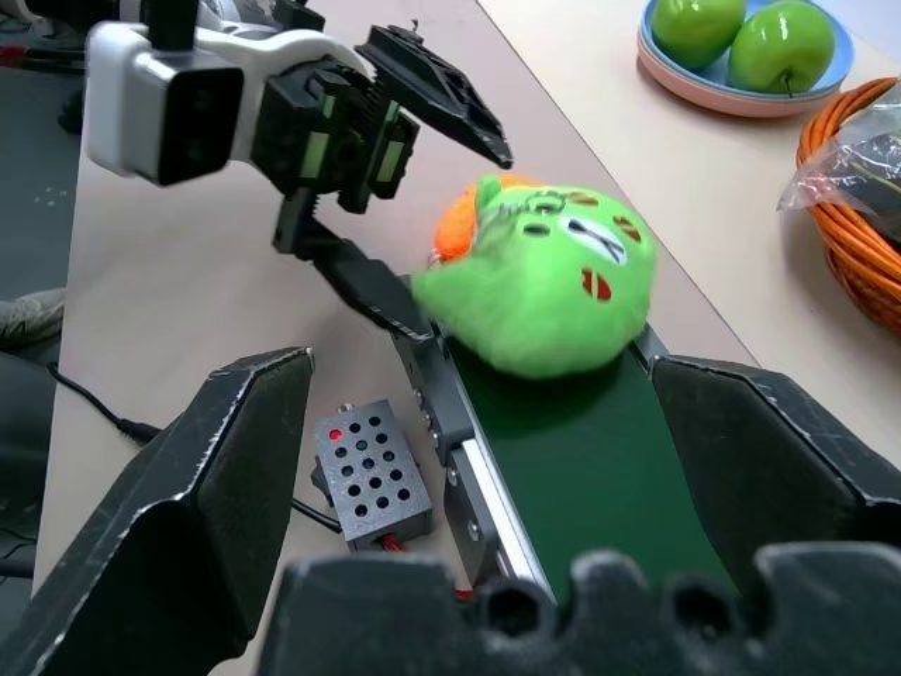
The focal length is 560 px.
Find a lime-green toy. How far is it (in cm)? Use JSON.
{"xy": [545, 296], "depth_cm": 21.7}
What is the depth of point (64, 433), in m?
0.281
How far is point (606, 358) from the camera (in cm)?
23.7
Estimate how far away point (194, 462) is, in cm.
6.1
